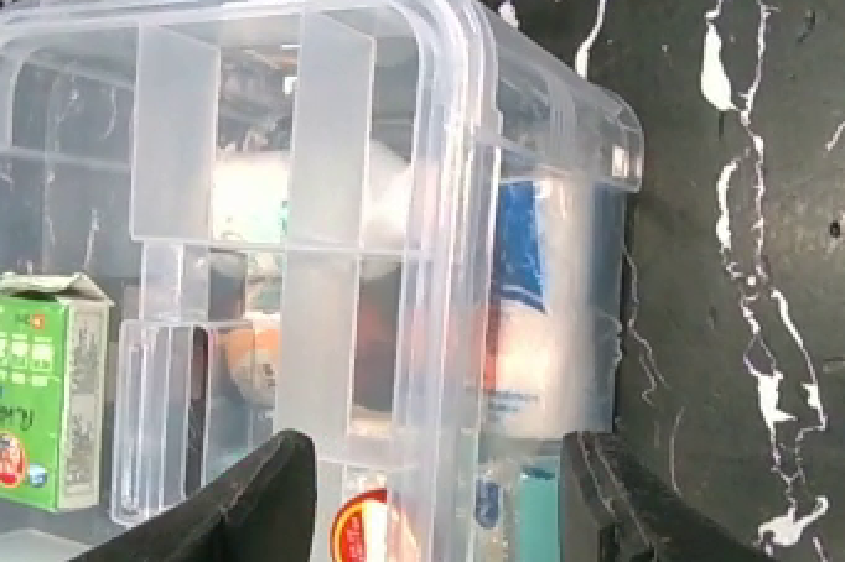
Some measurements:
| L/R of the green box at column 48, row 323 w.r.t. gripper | Left |
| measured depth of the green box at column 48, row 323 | 255 mm |
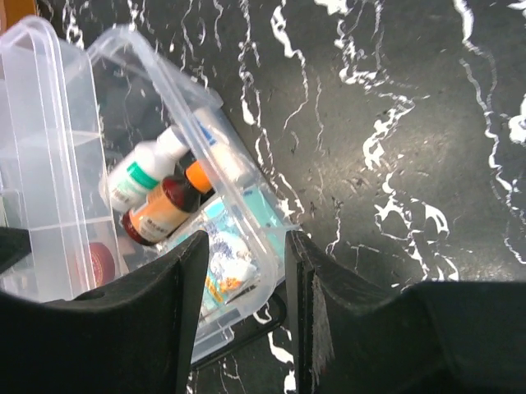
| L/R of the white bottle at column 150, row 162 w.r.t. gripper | Left |
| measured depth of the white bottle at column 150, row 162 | 295 mm |
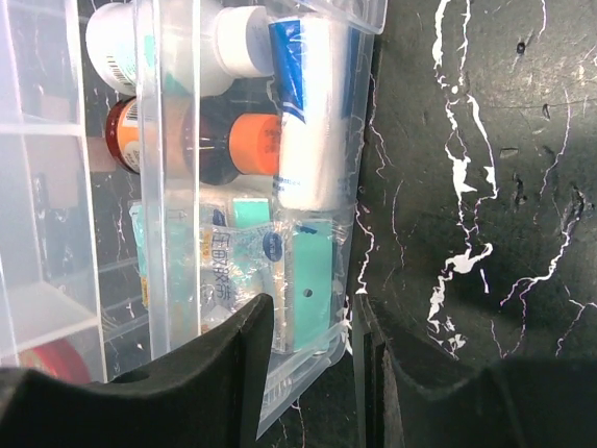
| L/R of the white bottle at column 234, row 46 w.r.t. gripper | Left |
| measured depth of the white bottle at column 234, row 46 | 174 mm |
